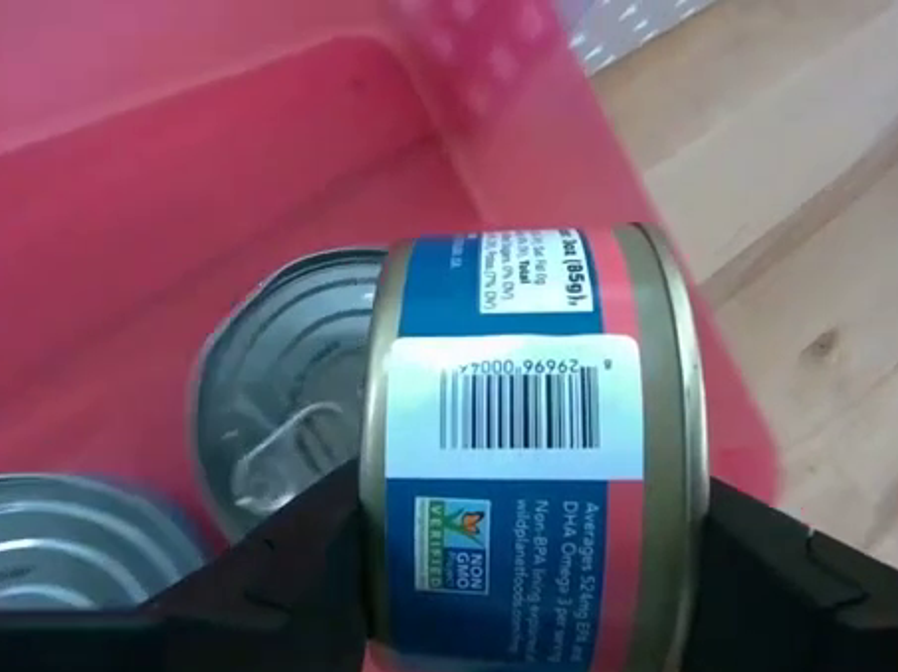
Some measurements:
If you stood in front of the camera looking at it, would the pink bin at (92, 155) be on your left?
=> no
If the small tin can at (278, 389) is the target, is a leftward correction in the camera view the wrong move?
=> no
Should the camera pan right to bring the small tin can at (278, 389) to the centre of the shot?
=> no
